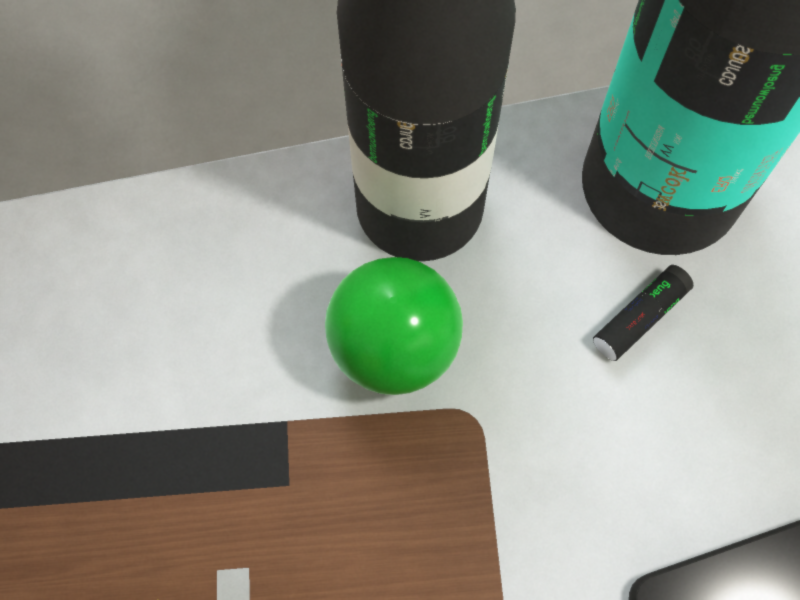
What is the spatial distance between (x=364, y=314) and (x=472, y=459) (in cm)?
8.2

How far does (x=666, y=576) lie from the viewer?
378 millimetres

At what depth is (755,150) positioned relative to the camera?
1.162ft

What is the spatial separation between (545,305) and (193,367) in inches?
6.22

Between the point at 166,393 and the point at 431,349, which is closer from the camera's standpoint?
the point at 431,349

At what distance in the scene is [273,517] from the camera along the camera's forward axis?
0.40 meters

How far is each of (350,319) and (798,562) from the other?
7.93 inches

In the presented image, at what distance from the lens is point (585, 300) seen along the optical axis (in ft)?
1.41

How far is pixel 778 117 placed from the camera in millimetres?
334

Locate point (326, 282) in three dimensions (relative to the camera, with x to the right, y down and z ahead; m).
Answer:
(-0.033, -0.008, 0.434)

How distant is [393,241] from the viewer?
16.71 inches

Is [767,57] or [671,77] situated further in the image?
[671,77]

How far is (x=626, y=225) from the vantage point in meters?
0.43

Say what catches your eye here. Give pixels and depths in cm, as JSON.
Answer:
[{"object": "ball", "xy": [394, 326], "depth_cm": 36.8}]

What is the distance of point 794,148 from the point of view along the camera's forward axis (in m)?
0.46

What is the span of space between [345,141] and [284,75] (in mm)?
314

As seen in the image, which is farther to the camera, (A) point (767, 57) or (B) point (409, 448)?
(B) point (409, 448)

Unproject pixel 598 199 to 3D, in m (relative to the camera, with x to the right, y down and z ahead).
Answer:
(0.090, -0.045, 0.434)
